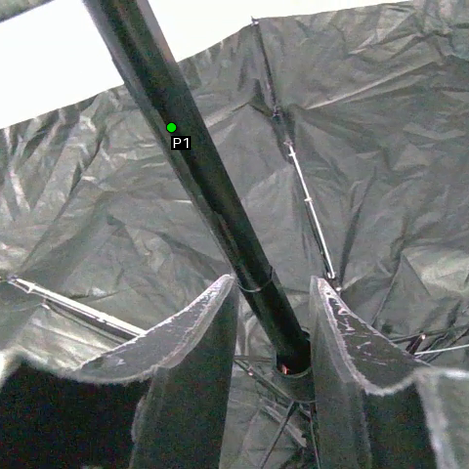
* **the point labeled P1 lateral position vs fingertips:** 1.8 cm left
